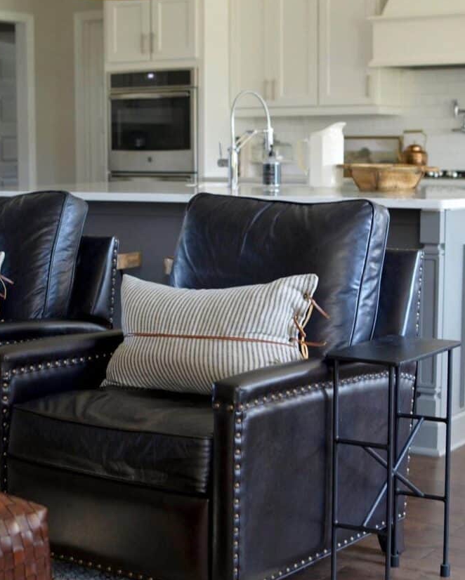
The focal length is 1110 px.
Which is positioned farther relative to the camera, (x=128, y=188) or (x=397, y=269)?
(x=128, y=188)

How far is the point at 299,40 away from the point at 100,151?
215 centimetres

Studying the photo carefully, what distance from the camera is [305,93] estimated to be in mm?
7261

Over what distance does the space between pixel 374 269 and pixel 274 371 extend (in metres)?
0.54

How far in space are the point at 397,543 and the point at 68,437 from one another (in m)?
0.91

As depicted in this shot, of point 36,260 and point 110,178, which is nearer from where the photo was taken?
point 36,260

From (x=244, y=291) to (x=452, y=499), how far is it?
117 cm

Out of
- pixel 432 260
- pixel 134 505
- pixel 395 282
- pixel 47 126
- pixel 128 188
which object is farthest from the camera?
pixel 47 126

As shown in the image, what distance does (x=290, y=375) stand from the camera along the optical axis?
242 cm

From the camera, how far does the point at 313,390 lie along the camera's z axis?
2.50 metres

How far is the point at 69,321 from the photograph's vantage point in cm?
326

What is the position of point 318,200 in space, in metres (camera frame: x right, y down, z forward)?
(0.32, -0.33, 4.08)

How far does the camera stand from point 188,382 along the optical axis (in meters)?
2.71

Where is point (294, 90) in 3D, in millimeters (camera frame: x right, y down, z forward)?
(411, -1315, 7295)

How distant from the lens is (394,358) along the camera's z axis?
2464mm

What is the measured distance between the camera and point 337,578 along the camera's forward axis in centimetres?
274

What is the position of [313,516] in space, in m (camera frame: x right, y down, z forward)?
(0.18, 0.52, 2.53)

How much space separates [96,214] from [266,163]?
85 cm

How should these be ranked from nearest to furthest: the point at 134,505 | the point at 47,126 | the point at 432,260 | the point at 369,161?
1. the point at 134,505
2. the point at 432,260
3. the point at 369,161
4. the point at 47,126

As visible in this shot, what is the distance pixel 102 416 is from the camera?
2514 mm

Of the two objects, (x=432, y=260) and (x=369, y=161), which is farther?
(x=369, y=161)

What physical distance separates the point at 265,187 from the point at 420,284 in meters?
2.08

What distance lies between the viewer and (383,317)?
9.45ft
